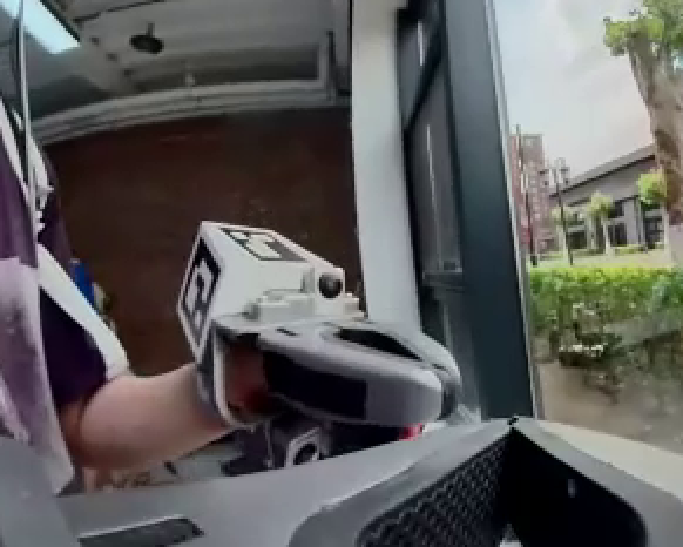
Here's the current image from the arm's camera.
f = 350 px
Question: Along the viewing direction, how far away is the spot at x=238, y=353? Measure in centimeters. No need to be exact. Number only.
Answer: 20

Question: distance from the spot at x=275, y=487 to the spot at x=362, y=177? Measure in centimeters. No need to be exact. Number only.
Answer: 145

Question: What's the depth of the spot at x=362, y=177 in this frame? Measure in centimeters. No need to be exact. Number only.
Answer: 145

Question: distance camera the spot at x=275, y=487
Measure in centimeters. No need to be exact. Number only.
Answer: 8

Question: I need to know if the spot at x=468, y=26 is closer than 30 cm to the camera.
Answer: No.

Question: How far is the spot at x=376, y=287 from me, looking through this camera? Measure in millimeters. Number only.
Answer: 1447

